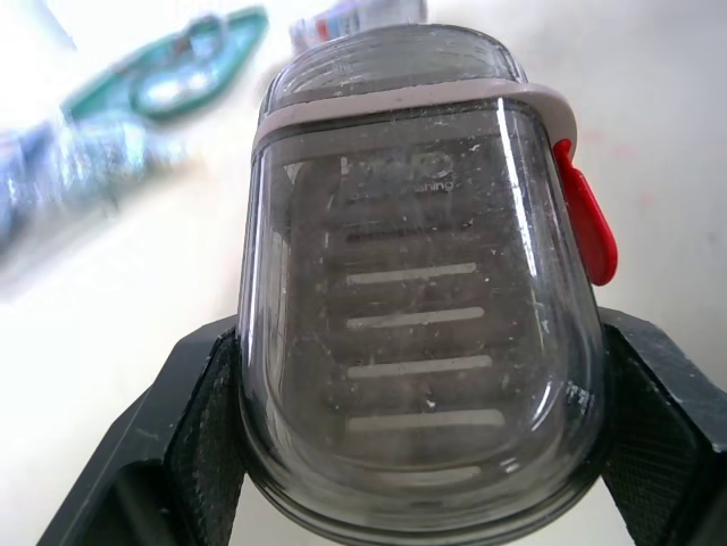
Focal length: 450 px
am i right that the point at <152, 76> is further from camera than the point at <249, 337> yes
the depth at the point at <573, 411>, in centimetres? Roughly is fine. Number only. 7
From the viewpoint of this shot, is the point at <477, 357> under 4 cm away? no
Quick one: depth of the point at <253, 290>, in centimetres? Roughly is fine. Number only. 8
